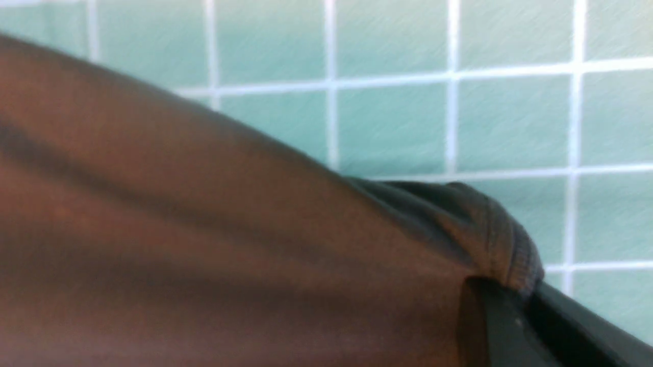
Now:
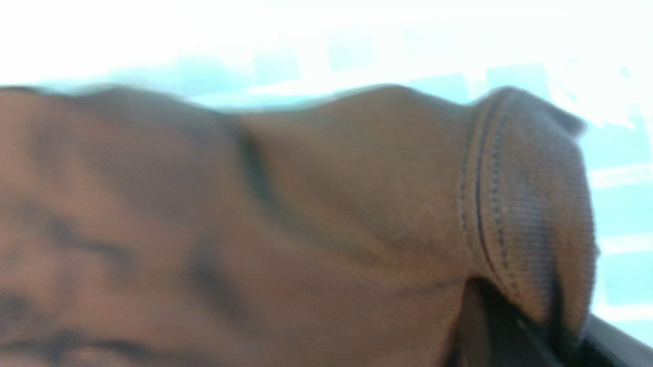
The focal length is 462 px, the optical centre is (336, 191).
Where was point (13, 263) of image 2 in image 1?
out of view
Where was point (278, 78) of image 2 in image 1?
out of view
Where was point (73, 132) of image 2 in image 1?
out of view
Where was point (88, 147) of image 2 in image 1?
out of view
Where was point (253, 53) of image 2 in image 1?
out of view
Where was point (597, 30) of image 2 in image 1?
out of view
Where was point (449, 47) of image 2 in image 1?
out of view
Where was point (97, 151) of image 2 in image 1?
out of view
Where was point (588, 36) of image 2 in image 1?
out of view
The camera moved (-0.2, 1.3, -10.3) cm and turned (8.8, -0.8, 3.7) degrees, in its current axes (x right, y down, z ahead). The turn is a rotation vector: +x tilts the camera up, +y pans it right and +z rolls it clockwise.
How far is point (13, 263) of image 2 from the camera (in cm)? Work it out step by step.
Same point in image 1: out of view, so can't triangulate
Depth by eye ≈ 30.0 cm
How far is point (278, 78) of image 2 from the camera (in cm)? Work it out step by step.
Same point in image 1: out of view, so can't triangulate
Depth by eye ≈ 28.6 cm
